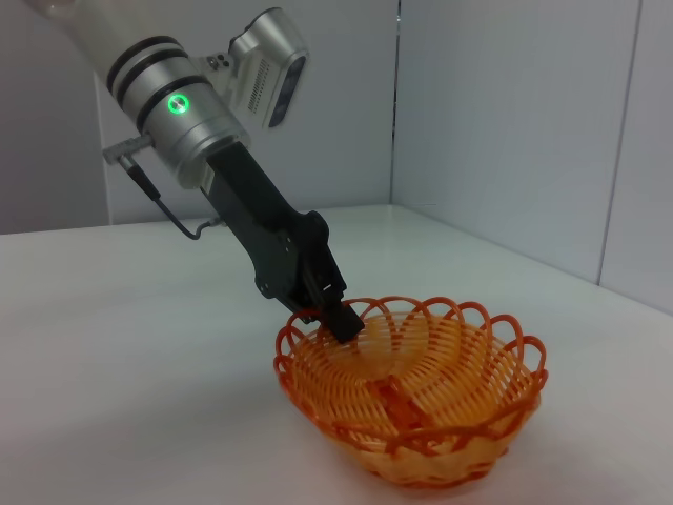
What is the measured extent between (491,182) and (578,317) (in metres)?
0.248

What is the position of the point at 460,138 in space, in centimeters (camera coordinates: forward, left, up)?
(78.5, -14.3, 14.2)

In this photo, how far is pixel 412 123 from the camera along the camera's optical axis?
34.61 inches

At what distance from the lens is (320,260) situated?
35.4cm

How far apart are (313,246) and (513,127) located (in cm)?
42.1

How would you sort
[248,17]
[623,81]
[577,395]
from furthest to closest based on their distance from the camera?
[248,17], [623,81], [577,395]

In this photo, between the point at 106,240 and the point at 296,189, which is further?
the point at 296,189

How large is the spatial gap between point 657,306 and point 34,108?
0.735 metres

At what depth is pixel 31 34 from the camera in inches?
30.59

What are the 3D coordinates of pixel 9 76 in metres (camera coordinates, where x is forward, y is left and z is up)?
(0.780, 0.405, 0.216)

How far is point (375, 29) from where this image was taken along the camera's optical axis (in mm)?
873

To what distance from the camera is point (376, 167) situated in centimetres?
93.1

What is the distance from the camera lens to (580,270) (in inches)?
24.82

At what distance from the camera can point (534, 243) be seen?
68.5 cm

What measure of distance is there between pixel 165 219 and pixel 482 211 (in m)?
0.405

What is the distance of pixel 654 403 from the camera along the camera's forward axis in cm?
39.8

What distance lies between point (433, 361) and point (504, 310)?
0.175 m

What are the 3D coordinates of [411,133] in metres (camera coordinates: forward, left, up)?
(0.882, -0.094, 0.168)

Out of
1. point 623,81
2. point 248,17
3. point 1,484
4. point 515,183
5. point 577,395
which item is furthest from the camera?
point 248,17

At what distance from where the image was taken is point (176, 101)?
35.0 cm

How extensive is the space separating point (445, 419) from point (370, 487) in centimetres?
6.4

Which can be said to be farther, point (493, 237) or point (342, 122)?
point (342, 122)

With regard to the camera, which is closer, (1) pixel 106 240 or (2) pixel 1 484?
(2) pixel 1 484
